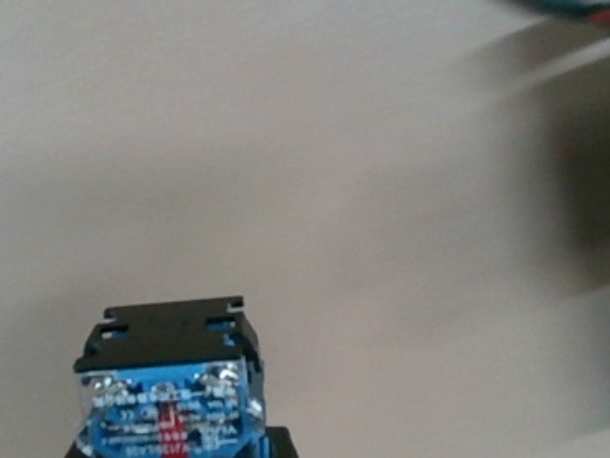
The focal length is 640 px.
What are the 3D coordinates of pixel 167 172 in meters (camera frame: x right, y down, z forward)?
(-0.058, -0.024, 0.261)

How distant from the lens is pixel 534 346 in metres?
0.30

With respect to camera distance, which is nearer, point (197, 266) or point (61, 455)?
point (197, 266)

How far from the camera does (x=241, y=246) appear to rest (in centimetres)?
27.4

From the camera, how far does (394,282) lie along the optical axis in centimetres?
28.6

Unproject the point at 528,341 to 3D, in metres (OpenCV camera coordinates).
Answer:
(0.099, 0.050, 0.300)

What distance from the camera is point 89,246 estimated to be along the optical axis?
0.27 meters

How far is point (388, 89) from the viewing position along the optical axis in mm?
261

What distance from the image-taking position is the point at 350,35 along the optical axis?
253 mm

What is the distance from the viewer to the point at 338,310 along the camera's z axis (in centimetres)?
28.7

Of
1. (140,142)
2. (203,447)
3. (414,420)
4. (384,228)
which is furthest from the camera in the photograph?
(414,420)

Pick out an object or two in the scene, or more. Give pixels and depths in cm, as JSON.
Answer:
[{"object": "button", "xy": [168, 412], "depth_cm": 12.6}]

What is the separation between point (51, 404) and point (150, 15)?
18.2 cm

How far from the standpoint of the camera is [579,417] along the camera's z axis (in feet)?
1.03

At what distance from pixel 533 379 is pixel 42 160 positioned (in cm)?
23.9

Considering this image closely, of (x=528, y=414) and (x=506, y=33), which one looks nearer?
(x=506, y=33)

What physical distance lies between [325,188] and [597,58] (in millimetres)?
117

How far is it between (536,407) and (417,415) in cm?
5.5
